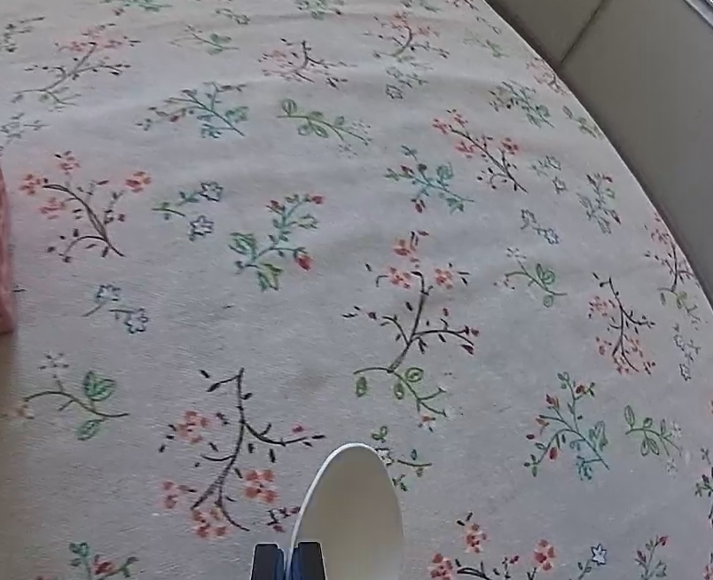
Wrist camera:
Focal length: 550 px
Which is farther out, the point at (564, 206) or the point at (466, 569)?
the point at (564, 206)
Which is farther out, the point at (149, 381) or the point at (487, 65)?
the point at (487, 65)
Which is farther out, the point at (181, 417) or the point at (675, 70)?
the point at (675, 70)
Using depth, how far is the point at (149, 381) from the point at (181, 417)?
0.6 inches
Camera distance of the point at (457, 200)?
10.4 inches
